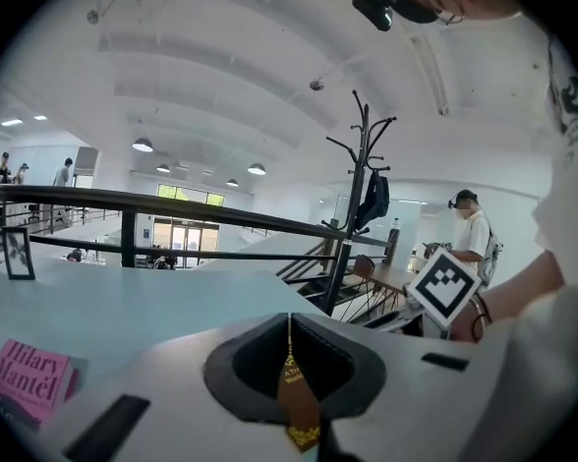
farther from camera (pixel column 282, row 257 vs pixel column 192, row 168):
pixel column 192, row 168
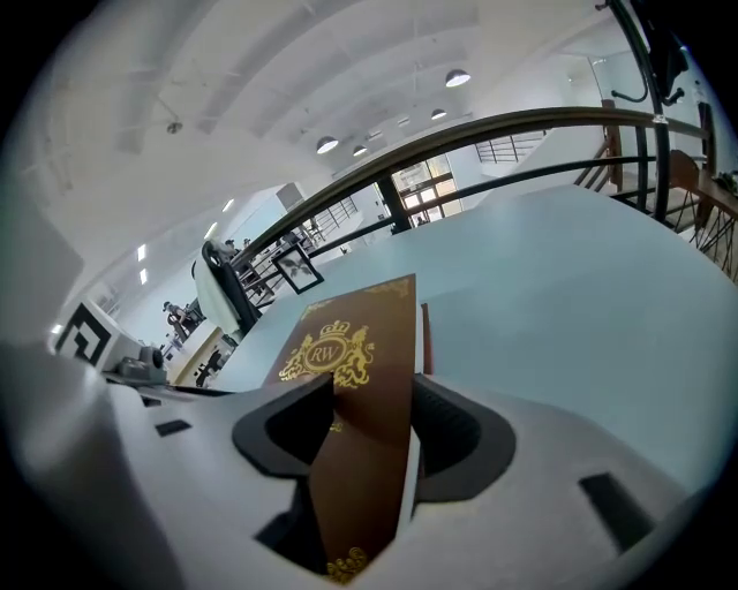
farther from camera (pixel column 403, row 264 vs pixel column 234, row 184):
pixel column 234, row 184
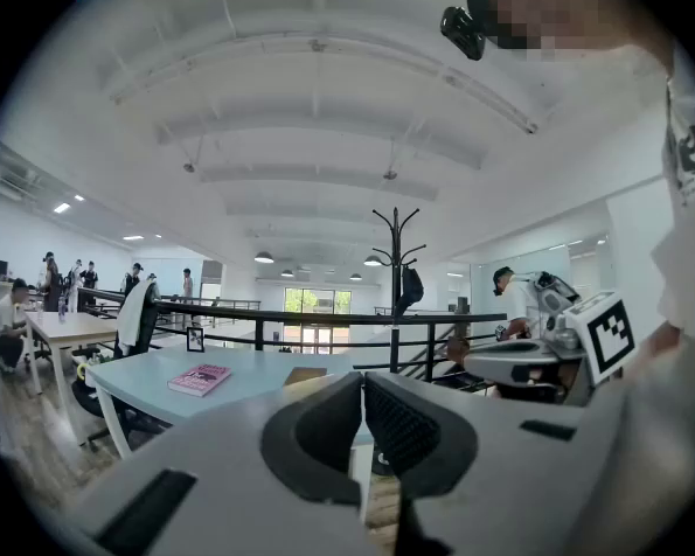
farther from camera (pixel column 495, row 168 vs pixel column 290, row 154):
pixel column 290, row 154
